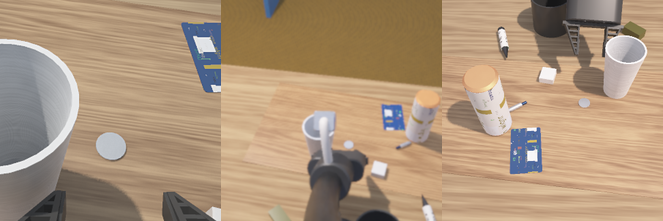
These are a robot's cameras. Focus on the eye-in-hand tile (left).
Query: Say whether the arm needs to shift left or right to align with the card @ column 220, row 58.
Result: right
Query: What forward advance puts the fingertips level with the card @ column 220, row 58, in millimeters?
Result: 170
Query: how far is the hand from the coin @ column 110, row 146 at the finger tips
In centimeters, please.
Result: 9
